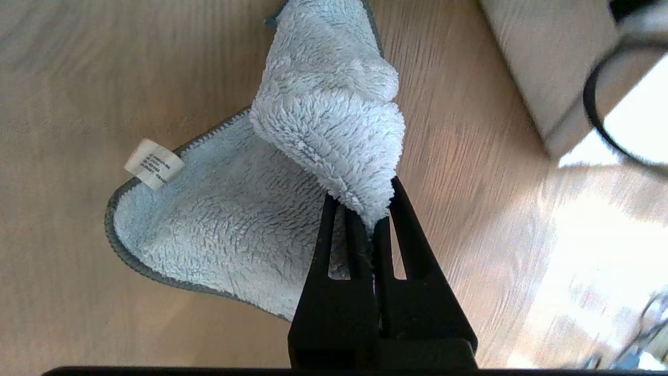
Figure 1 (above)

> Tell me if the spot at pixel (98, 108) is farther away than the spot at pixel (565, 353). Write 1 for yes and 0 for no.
0
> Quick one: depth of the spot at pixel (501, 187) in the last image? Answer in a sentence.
The spot at pixel (501, 187) in the last image is at a depth of 0.433 m.
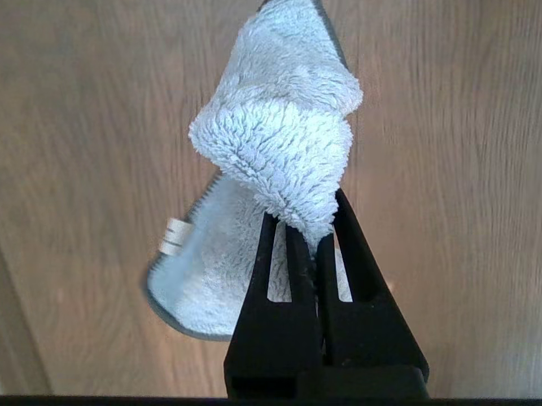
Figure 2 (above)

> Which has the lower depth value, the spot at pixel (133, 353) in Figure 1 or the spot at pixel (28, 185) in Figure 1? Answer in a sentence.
The nearer to the camera, of the spot at pixel (133, 353) in Figure 1 and the spot at pixel (28, 185) in Figure 1, is the spot at pixel (28, 185) in Figure 1.
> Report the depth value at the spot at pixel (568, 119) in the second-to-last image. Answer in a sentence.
The estimated depth of the spot at pixel (568, 119) in the second-to-last image from the camera is 0.364 m.
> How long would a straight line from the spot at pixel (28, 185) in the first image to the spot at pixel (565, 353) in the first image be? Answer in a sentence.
The distance of the spot at pixel (28, 185) in the first image from the spot at pixel (565, 353) in the first image is about 1.012 m.
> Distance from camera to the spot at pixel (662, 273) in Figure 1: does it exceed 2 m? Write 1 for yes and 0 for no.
0
